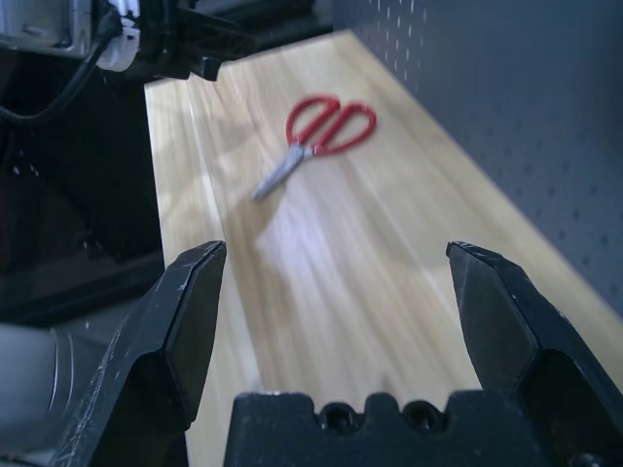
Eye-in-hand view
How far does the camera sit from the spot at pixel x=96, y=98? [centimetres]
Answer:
70.6
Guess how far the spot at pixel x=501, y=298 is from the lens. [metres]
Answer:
0.092
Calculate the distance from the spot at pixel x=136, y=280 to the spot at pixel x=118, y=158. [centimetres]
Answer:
30.8
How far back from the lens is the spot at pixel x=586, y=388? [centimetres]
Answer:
6.9
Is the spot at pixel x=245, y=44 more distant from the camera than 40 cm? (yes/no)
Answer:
no
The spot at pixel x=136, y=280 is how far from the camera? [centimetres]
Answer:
94.7
